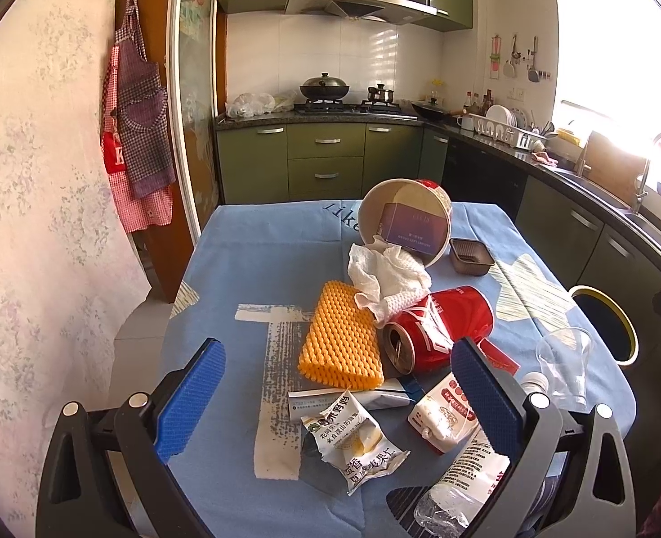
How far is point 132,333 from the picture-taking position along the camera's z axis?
108.9 centimetres

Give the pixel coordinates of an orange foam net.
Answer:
(341, 334)

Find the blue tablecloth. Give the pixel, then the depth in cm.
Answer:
(246, 274), 38.0 cm

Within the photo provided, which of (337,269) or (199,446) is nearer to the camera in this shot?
(199,446)

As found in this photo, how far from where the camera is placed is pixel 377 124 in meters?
1.487

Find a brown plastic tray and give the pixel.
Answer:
(471, 256)

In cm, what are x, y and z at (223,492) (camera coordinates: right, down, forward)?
(-8.7, 18.1, 15.7)

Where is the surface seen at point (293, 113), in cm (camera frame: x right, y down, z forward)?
(-22.8, -95.7, 150.6)

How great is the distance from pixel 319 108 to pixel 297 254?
1521mm

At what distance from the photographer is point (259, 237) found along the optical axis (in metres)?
0.445

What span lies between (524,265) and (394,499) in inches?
17.13

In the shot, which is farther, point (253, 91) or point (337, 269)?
point (253, 91)

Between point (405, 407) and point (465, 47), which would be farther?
point (465, 47)

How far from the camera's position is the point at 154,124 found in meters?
0.748

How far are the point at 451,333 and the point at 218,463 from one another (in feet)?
0.802

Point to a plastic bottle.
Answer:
[462, 481]

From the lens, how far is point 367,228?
0.413 m

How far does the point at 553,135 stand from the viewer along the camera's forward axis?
3.394 ft

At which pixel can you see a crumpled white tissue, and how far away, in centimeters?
(386, 279), 31.3 centimeters

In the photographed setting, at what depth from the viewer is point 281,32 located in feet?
4.581

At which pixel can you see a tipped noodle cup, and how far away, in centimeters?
(374, 207), 39.7 centimeters

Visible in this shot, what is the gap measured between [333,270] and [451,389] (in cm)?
23.4

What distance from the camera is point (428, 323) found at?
0.239 m
